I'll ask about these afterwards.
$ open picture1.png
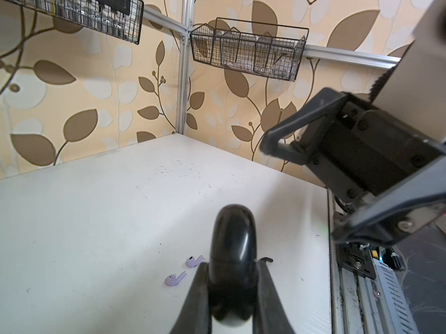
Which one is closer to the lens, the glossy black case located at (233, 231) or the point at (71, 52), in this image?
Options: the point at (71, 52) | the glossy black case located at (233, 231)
the glossy black case located at (233, 231)
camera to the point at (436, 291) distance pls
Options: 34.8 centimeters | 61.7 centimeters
34.8 centimeters
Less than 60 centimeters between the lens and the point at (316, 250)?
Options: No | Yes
Yes
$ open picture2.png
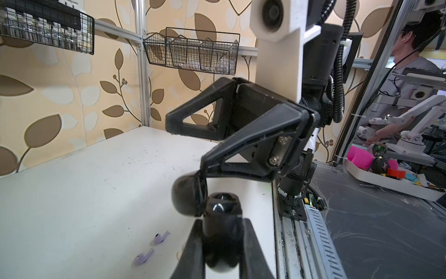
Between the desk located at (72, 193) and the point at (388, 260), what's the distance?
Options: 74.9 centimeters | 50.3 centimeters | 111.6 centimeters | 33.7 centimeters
74.9 centimeters
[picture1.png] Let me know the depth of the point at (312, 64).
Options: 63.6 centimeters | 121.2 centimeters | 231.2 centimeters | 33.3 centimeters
63.6 centimeters
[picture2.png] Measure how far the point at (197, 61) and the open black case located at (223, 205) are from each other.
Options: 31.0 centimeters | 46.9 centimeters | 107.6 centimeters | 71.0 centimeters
71.0 centimeters
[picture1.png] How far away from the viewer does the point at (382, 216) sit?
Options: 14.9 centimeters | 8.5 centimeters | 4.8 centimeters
8.5 centimeters
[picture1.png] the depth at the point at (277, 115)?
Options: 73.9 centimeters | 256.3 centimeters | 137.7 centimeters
73.9 centimeters
